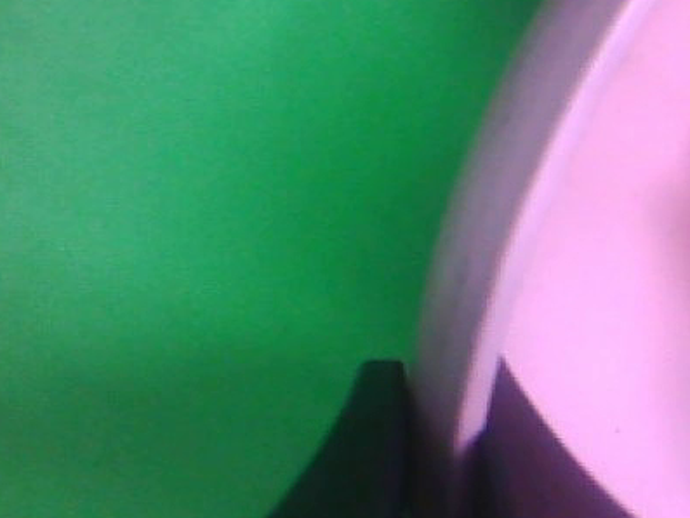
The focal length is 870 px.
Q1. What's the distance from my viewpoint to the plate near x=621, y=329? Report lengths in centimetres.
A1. 13.1 cm.

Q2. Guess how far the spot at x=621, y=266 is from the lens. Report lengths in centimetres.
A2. 12.8 cm.

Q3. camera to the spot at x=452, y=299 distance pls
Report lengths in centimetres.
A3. 9.7 cm.

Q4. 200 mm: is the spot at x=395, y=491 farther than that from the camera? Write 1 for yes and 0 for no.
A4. 0

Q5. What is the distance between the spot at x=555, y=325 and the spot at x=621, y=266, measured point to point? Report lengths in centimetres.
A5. 1.4 cm.

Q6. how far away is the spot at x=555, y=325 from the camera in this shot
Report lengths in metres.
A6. 0.125 m.

